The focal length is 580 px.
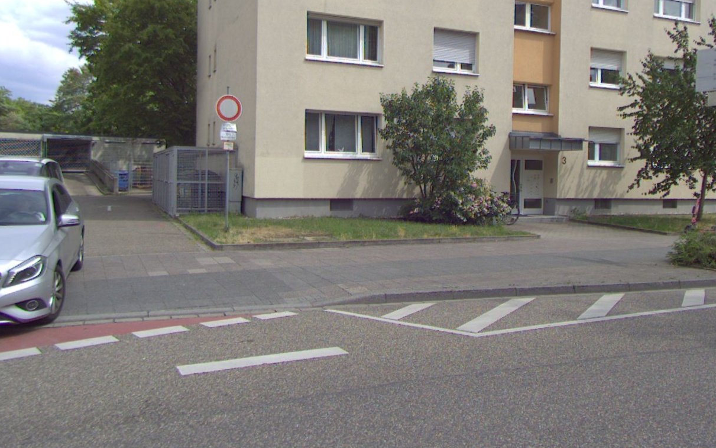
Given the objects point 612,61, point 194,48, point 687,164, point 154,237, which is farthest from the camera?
point 194,48

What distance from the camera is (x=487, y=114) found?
763 inches

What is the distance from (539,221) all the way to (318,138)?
23.4 ft

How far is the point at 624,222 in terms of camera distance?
18.2 m

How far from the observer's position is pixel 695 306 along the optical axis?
729 centimetres

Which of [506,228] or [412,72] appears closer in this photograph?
[506,228]

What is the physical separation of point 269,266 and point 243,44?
33.3 ft

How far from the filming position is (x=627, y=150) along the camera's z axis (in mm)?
21940

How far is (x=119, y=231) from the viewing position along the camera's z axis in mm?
12767

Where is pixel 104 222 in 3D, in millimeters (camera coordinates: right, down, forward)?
(-6413, -28, 14608)

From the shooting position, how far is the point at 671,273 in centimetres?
951

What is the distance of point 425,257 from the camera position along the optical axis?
405 inches

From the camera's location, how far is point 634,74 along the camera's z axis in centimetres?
2177

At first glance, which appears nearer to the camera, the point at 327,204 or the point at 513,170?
the point at 327,204

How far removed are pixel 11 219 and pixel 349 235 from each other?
712cm

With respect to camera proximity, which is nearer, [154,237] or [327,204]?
[154,237]

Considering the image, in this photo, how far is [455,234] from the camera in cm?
1367

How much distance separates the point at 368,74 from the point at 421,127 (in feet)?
9.26

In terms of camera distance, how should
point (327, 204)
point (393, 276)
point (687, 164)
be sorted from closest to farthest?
point (393, 276), point (327, 204), point (687, 164)

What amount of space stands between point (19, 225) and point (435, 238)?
346 inches

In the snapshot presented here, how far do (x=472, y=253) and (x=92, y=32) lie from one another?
24.1 metres

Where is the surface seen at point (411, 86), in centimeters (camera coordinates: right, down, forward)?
(148, -366, 1587)

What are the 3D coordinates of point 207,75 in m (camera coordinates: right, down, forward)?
(-6.25, -5.92, 23.61)
